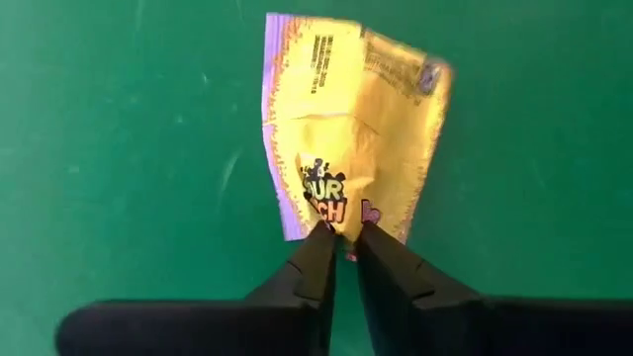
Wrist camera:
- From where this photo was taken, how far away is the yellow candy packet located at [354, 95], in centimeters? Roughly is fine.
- about 10 cm
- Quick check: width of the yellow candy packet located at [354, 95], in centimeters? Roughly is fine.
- about 6 cm
